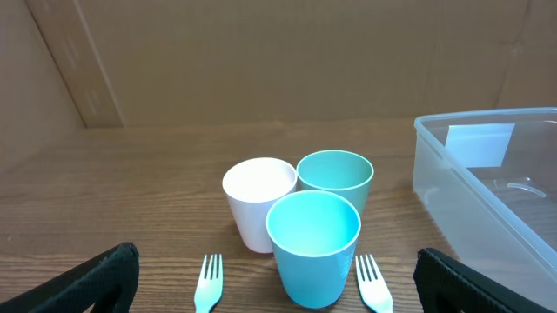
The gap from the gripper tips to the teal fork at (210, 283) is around 21.1 cm.
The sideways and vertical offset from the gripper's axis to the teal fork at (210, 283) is 6.7 cm to the left and 15.9 cm down.
